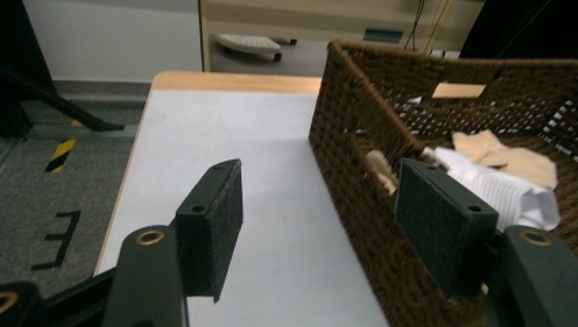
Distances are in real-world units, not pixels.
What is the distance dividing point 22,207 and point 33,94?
1.443 feet

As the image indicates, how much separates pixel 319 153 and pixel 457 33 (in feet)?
5.712

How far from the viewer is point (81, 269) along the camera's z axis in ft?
2.667

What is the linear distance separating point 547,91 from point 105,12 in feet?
4.828

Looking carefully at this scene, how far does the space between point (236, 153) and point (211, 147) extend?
2.9 cm

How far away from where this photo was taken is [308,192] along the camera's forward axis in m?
0.308

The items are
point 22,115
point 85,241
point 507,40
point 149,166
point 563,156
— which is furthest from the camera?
point 507,40

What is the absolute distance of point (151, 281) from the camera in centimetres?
5.3

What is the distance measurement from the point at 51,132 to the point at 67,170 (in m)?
0.257

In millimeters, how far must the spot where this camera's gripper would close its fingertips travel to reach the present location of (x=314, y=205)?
187

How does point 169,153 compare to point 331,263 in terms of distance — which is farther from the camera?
point 169,153

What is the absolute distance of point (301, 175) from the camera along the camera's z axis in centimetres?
32.7

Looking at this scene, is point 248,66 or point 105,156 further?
point 248,66

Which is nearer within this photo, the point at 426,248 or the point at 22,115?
the point at 426,248

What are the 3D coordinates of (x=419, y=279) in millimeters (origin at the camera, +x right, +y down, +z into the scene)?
(83, 75, 189)

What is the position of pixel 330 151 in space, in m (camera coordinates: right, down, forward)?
(0.043, -0.012, 0.308)

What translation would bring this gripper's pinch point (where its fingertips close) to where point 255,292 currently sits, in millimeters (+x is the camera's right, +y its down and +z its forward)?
(-35, 90, 111)

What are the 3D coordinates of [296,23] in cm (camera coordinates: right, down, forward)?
(3.4, -67.8, 143.0)

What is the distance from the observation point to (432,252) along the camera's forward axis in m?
0.082

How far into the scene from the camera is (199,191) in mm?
80

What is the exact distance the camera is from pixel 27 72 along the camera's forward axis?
111.1 centimetres

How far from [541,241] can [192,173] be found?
0.945 ft

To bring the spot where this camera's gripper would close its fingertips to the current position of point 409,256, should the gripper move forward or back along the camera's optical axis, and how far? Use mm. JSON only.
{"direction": "forward", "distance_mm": 82}

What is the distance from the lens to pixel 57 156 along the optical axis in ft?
3.638

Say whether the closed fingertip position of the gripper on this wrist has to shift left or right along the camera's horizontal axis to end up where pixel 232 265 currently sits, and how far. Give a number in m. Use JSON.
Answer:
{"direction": "left", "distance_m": 0.056}

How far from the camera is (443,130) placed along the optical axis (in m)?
0.409

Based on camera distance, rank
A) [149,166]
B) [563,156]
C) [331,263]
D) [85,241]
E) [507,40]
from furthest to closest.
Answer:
[507,40], [85,241], [563,156], [149,166], [331,263]
